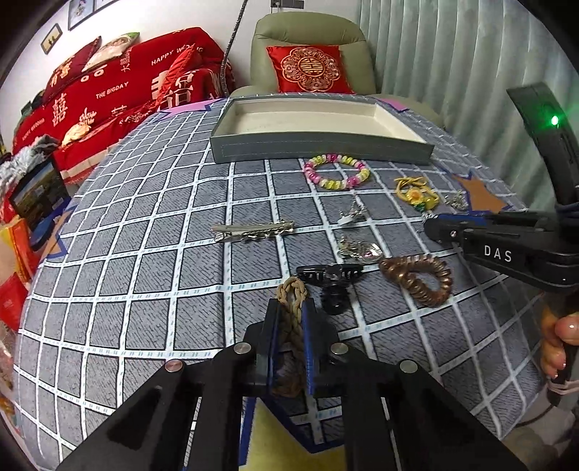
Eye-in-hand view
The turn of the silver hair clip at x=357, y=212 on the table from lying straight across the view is 53 degrees.
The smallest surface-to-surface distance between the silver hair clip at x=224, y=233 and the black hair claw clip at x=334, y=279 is 0.040 metres.
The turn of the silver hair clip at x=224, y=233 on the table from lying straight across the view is 1 degree.
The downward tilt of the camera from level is 47 degrees.
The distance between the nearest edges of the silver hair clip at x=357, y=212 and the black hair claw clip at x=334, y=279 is 0.047 metres.
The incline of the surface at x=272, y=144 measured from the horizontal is 87 degrees.
